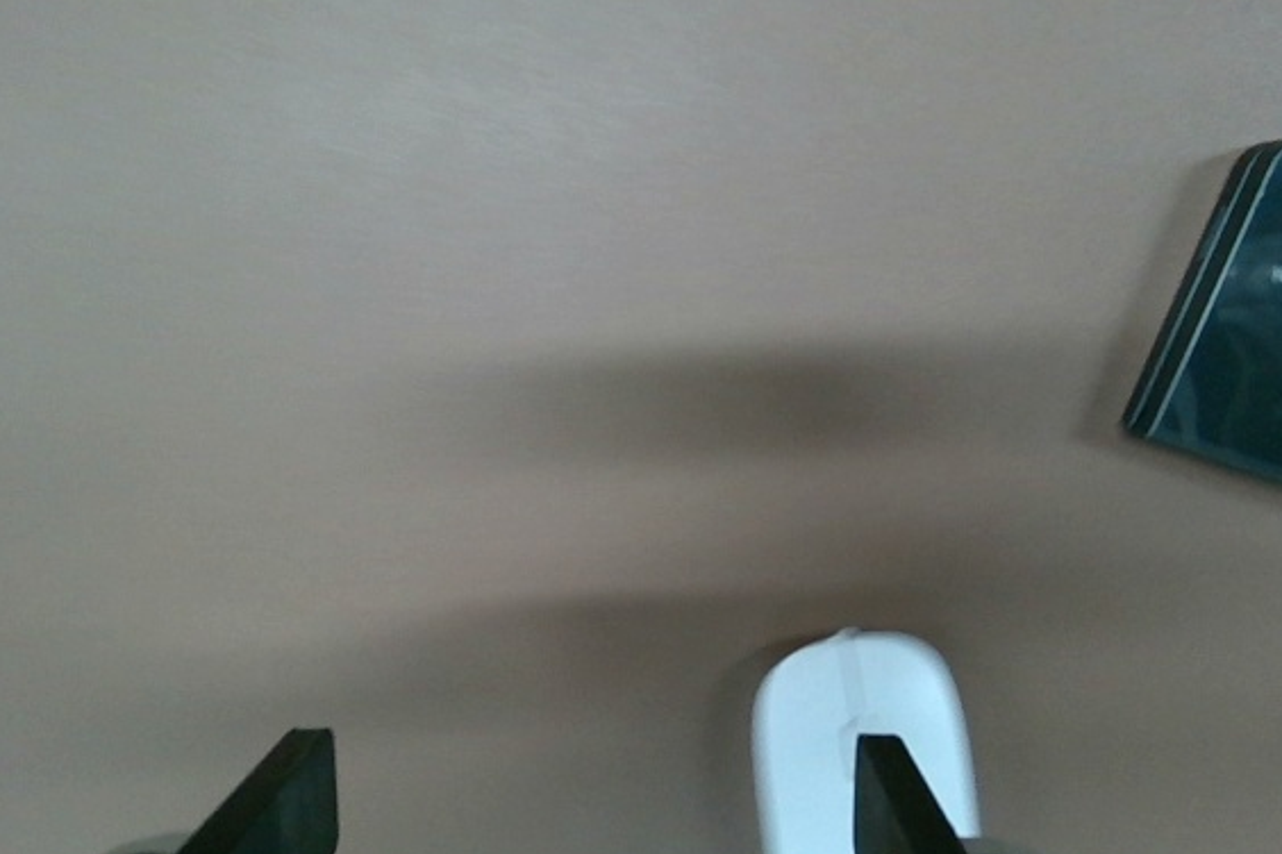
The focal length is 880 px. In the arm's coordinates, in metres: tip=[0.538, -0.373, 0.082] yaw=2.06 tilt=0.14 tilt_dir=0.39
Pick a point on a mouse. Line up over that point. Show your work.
Mouse: pixel (828, 762)
Where the gripper would land: (620, 565)
Offset right in the picture ≈ 0.059 m
Offset up in the picture ≈ -0.056 m
Picture right, in the arm's axes = (cos(yaw), sin(yaw)) = (cos(2.06), sin(2.06)) = (-0.470, 0.883)
Picture up, in the arm's axes = (-sin(yaw), cos(yaw)) = (-0.883, -0.470)
Move = offset right × picture right + offset up × picture up = 0.059 × (-0.470, 0.883) + (-0.056) × (-0.883, -0.470) = (0.022, 0.078) m
Target = tip + move = (0.538, -0.373) + (0.022, 0.078) = (0.560, -0.295) m
Distance to move = √(0.022² + 0.078²) = 0.081 m
Lined up to begin with (within 0.02 m)? 0.081 ≥ 0.02, so no
